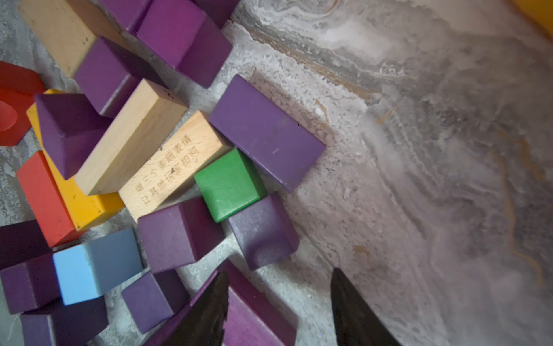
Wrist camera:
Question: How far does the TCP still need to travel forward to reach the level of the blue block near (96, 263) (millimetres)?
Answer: 16mm.

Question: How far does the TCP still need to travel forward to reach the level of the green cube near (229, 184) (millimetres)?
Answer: 30mm.

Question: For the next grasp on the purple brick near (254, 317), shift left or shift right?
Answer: Left.

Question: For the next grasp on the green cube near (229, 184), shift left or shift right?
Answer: Left.

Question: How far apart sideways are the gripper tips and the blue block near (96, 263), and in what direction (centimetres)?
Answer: Left by 10.7cm.

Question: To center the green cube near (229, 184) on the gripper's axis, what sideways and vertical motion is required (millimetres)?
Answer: Left by 27mm and up by 33mm.

